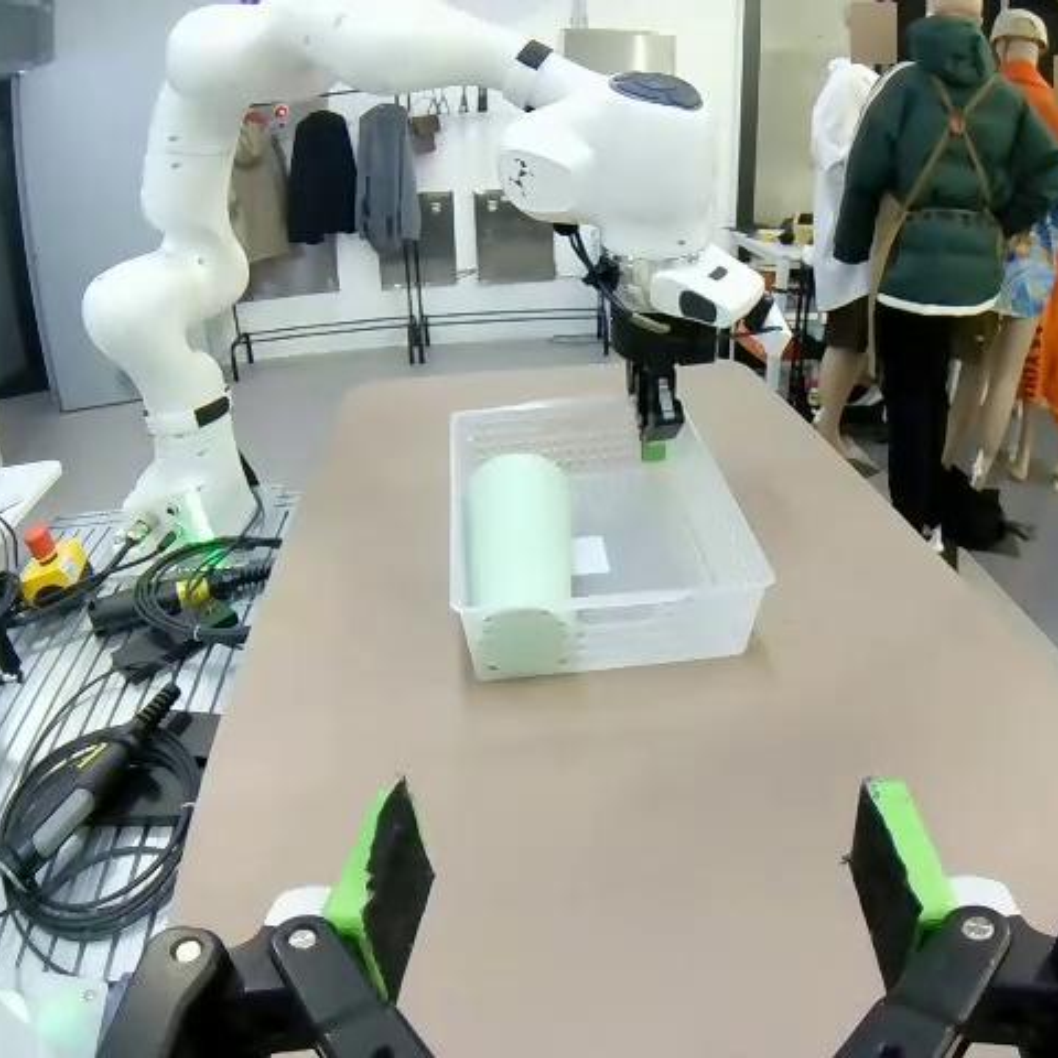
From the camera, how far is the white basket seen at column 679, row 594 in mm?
507 millimeters
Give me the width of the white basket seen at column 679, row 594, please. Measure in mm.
208 millimeters
